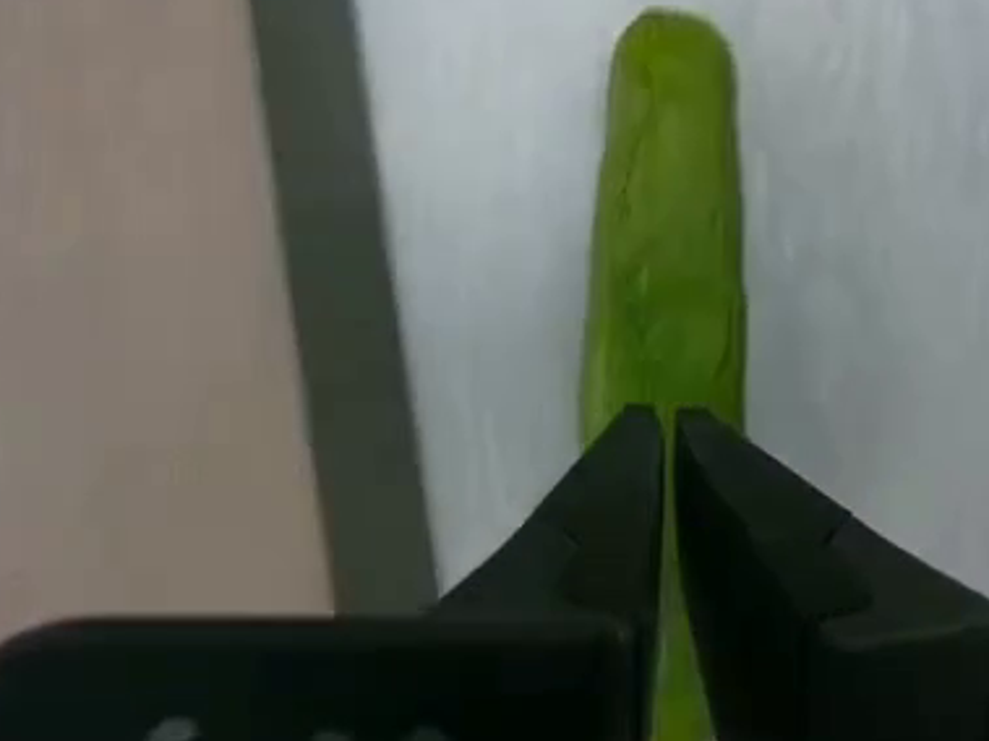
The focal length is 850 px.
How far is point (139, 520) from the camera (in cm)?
20.3
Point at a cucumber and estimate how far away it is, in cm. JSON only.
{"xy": [669, 296], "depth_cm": 16.9}
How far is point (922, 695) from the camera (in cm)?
4.2
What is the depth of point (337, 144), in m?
0.202
